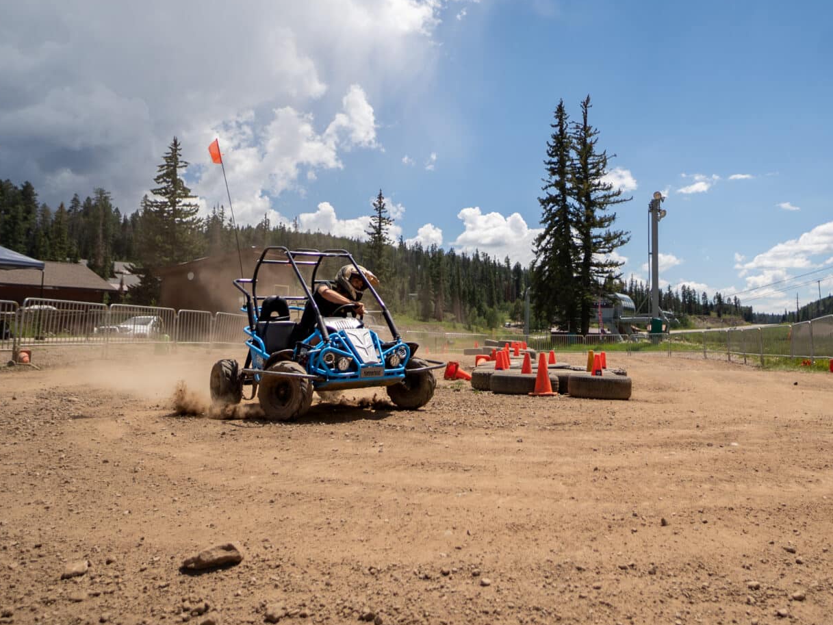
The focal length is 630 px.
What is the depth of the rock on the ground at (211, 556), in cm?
302.9
